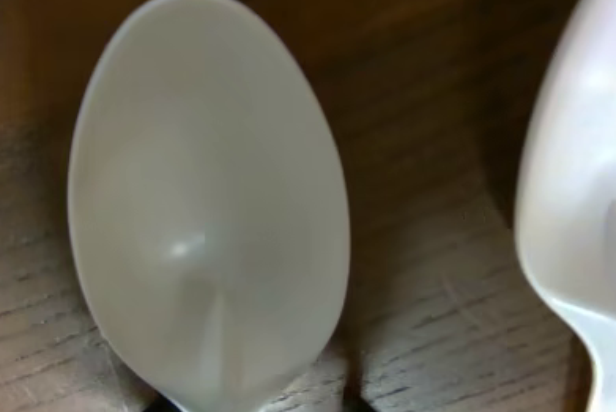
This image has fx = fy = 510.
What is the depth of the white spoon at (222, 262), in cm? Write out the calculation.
True size ≈ 4.3 cm
Opposite edges: (81, 283), (349, 245)
Apparent size = √((349 - 81)² + (283 - 245)²) = 271 px
Distance = focal length · true size / apparent size = 510 · 4.3 / 271 = 8.1 cm
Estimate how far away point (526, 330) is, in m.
0.087
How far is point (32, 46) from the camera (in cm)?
7.0
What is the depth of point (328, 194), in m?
0.075
